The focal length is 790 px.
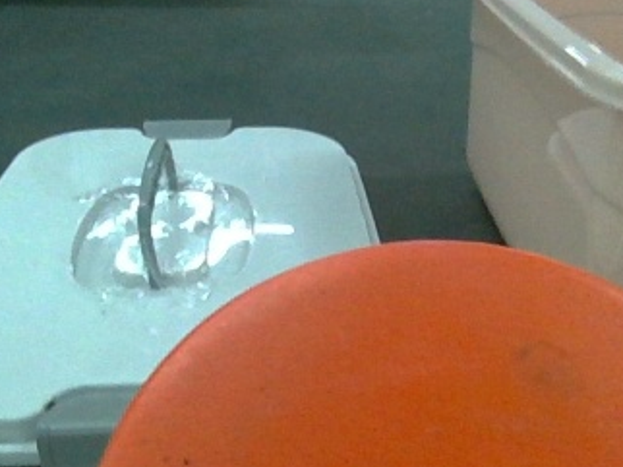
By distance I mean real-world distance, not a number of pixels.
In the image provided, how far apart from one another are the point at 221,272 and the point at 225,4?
0.780m

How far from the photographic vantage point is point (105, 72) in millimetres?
797

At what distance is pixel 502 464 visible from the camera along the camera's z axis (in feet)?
0.222

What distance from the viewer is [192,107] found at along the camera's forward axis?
2.315 ft

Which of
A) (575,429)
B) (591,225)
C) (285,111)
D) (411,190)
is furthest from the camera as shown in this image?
(285,111)

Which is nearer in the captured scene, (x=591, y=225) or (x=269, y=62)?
(x=591, y=225)

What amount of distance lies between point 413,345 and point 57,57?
2.776 ft

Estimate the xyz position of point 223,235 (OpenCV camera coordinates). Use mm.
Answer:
(-51, 1, 452)

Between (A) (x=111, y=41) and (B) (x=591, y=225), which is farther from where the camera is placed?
(A) (x=111, y=41)

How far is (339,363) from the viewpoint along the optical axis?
0.075m

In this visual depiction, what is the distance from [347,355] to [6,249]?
39.2cm

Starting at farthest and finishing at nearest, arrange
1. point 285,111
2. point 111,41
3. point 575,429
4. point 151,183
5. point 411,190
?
point 111,41 > point 285,111 > point 411,190 > point 151,183 > point 575,429

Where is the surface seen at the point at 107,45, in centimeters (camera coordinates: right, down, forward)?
(-23.0, -21.0, 89.5)

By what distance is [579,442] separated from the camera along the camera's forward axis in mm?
69

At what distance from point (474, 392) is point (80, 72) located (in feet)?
2.573

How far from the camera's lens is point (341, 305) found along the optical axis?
7.9cm

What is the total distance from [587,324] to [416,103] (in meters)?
0.659

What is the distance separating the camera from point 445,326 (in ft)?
0.253

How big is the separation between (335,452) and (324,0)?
1148 millimetres

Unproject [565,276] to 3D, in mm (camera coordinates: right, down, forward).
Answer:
(27, 5, 83)

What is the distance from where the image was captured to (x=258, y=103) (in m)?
0.714

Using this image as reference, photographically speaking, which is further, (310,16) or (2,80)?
(310,16)

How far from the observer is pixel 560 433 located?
0.070 metres
